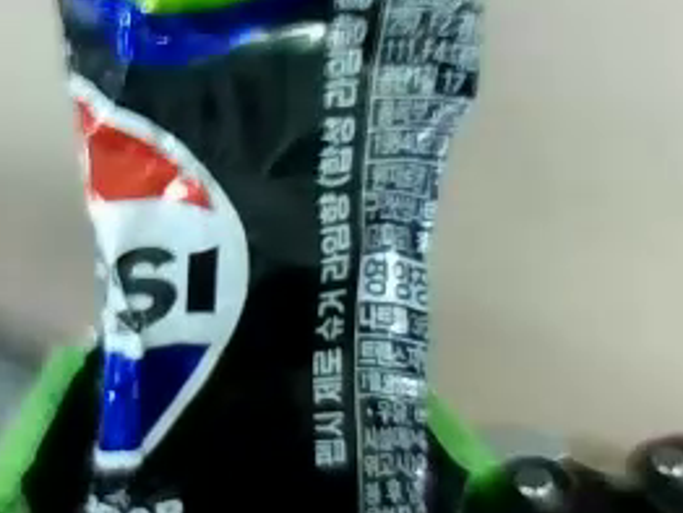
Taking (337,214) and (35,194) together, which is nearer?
(337,214)

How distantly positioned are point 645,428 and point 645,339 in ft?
0.108

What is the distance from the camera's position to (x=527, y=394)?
30.5 centimetres

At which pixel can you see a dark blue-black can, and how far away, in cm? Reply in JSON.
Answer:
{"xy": [254, 243], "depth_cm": 9.8}

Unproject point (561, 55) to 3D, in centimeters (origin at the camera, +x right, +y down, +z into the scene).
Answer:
(6.5, -5.7, 27.0)

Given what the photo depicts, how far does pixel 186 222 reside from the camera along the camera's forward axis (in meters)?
0.095

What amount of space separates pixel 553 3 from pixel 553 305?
0.304ft

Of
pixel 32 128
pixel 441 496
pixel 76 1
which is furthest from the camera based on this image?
pixel 32 128

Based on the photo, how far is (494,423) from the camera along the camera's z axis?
1.011 ft

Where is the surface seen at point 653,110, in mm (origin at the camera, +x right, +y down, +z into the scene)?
(95, -42, 276)

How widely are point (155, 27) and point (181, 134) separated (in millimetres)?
11

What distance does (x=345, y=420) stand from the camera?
0.109m

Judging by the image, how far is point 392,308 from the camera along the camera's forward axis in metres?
0.106

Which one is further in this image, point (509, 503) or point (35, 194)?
point (35, 194)

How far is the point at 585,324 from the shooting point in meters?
0.298

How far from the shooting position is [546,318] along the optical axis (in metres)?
0.297

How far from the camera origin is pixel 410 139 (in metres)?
0.098

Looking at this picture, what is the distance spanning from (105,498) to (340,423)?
29 millimetres
